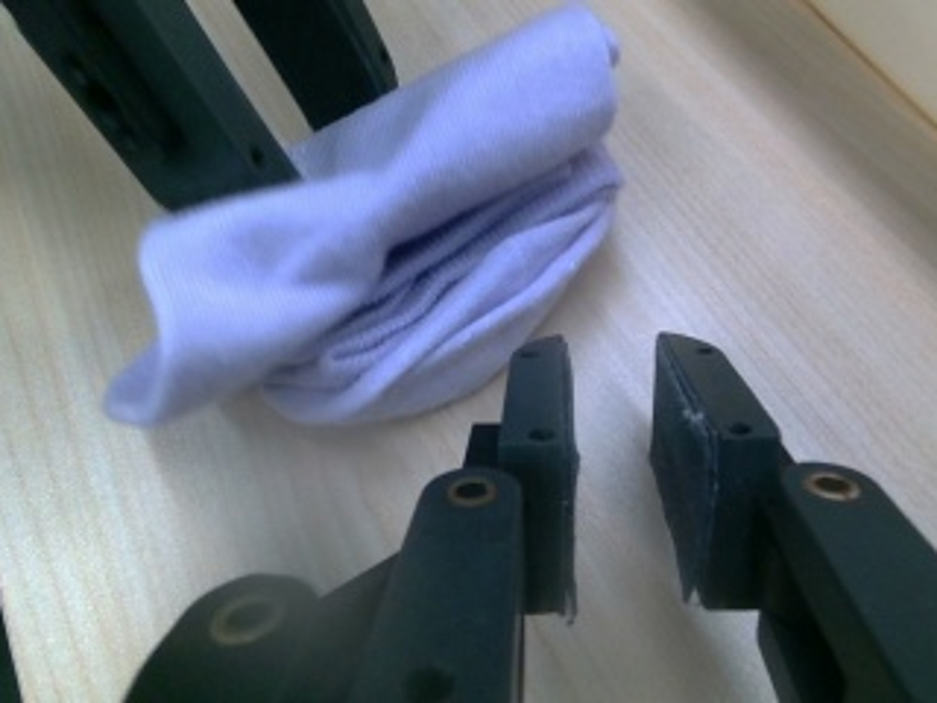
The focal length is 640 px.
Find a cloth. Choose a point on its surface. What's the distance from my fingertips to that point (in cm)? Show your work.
Where the fingertips would meet: pixel (605, 387), depth: about 11.2 cm
Cloth: pixel (355, 285), depth: about 10.4 cm
Ahead = object depth - fingertip depth = 10.4 - 11.2 = -0.8 cm
Right of the fingertips: about -4.2 cm
Down from the fingertips: about -1.7 cm
Distance = sqrt(ahead^2 + right^2 + down^2) = sqrt((-0.8)^2 + (-4.2)^2 + (-1.7)^2) = 4.6 cm
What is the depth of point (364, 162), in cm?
10.5
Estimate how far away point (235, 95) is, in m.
0.097
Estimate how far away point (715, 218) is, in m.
0.141
